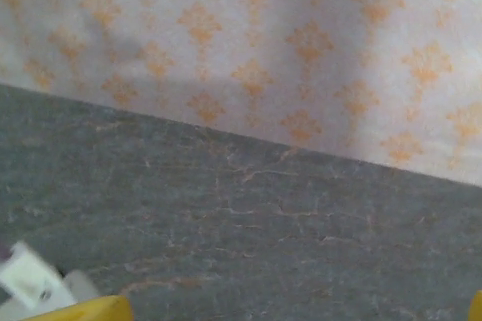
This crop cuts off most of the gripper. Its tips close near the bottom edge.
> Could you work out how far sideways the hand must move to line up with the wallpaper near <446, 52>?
It comes to 16.8 cm to the right.
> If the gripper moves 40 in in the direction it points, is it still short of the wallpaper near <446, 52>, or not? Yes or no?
No.
